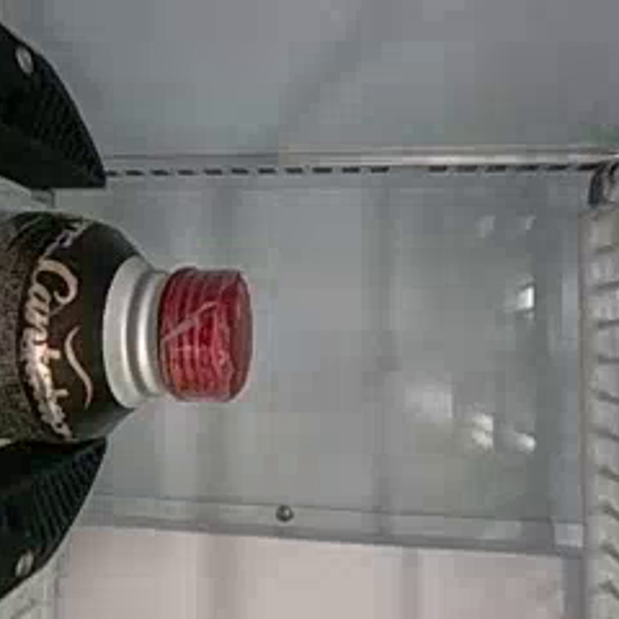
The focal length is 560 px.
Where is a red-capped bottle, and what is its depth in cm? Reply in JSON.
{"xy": [14, 328], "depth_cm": 13.5}
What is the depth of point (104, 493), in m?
0.312
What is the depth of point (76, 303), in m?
0.140
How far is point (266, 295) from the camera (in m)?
0.307
